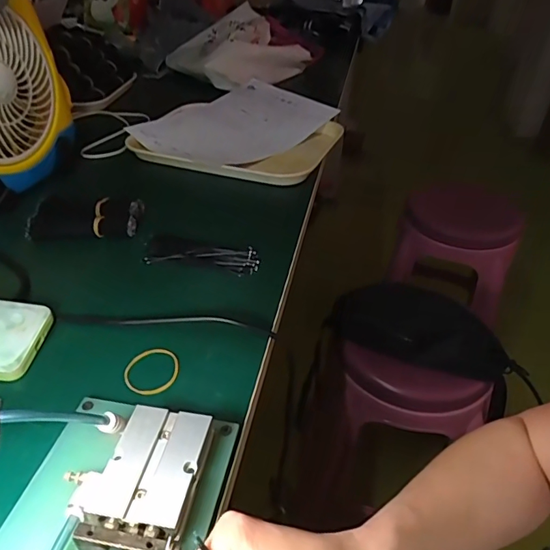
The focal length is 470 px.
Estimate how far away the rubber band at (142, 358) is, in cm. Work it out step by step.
Opposite edges: (123, 371), (179, 371)
Real span ≈ 4.6 cm
Apparent span = 179 - 123 = 56 px
Depth = focal length * real span / apparent span = 470 * 4.6 / 56 = 38.6 cm
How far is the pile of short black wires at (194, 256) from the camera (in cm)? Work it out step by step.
Opposite edges: (146, 247), (260, 262)
Real span ≈ 12.4 cm
Apparent span = sqrt((260 - 146)^2 + (262 - 247)^2) = 115 px
Depth = focal length * real span / apparent span = 470 * 12.4 / 115 = 50.7 cm
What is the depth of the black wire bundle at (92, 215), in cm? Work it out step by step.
Opposite edges: (28, 219), (142, 215)
Real span ≈ 13.3 cm
Apparent span = sqrt((142 - 28)^2 + (219 - 215)^2) = 114 px
Depth = focal length * real span / apparent span = 470 * 13.3 / 114 = 54.8 cm
